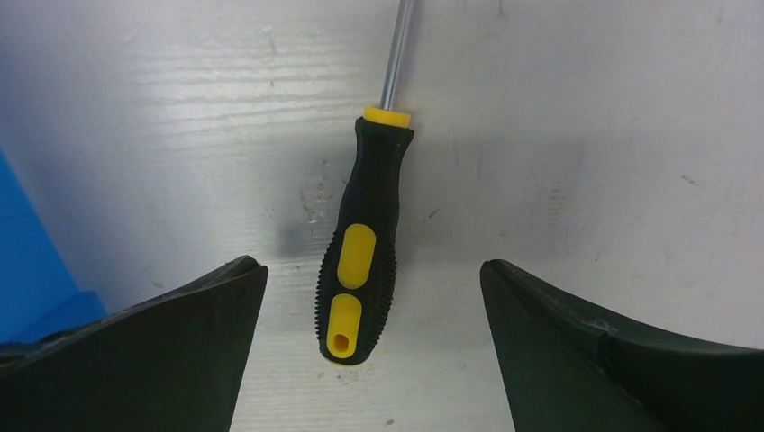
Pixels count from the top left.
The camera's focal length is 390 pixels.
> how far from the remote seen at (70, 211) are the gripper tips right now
I can't spot any remote.
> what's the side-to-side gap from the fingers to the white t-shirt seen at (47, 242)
I don't see the white t-shirt anywhere in the frame.
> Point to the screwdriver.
(360, 261)
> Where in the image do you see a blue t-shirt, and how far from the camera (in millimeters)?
I can't answer that: there isn't a blue t-shirt in the photo.
